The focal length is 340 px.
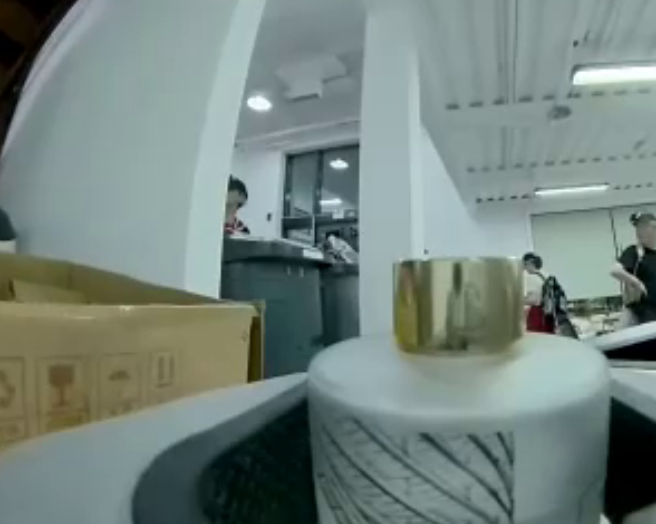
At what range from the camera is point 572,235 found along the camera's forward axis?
4.745 metres

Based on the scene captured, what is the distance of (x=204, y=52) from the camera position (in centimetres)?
75.6

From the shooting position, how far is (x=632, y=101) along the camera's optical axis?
2043mm

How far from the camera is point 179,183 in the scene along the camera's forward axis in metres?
0.714

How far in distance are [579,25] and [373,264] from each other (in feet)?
6.899

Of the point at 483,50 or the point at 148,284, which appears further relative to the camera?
the point at 483,50

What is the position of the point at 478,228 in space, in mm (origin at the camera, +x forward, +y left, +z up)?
(5351, -2538, 546)

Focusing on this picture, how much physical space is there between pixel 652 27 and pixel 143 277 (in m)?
3.034

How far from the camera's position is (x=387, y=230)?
140.3cm

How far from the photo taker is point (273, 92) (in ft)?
21.001

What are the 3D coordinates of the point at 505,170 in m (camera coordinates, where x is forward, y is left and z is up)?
(4.034, -2.371, 1.246)

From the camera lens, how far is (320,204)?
700.9 centimetres

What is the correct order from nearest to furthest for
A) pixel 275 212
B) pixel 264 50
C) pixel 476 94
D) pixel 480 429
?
pixel 480 429 → pixel 476 94 → pixel 264 50 → pixel 275 212

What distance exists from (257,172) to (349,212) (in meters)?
2.565

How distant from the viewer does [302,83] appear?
5.987 meters

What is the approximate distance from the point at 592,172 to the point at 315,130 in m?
5.550

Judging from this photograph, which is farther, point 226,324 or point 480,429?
point 226,324
